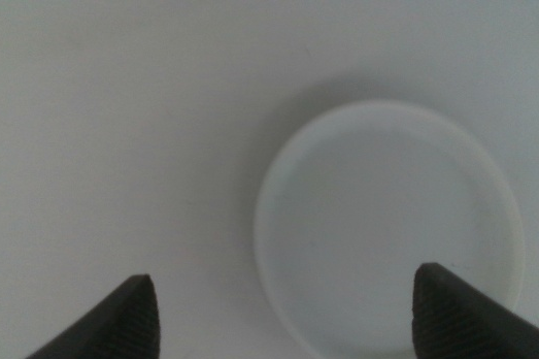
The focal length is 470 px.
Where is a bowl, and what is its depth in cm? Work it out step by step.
Location: (389, 232)
Opposite edges: (272, 303), (493, 163)
Span in the image = √((493 − 272)² + (303 − 163)²) = 262 px
True span ≈ 20.2 cm
Distance from the camera = focal length × true span / span in the image = 470 × 20.2 / 262 = 36.2 cm
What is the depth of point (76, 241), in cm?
30.7
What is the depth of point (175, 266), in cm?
31.5
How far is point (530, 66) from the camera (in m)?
0.40
